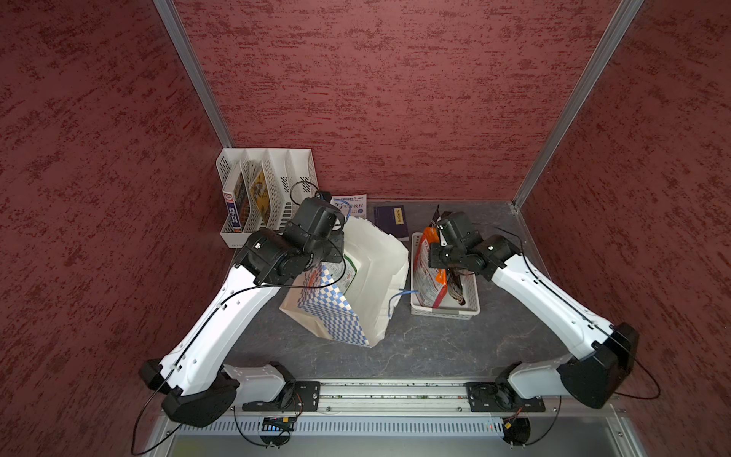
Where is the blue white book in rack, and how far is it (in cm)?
(234, 214), 98.9 cm
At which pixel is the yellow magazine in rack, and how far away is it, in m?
(259, 188), 1.000 m
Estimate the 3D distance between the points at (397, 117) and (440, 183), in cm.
37.1
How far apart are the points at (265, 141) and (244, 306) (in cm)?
81.9
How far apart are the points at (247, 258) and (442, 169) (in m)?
0.91
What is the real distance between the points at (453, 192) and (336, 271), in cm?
67.9
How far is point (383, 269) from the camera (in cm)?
89.9
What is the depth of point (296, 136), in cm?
102.2
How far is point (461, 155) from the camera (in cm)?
107.9
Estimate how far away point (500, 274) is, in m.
0.51
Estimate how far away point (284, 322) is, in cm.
89.3
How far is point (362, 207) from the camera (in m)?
1.18
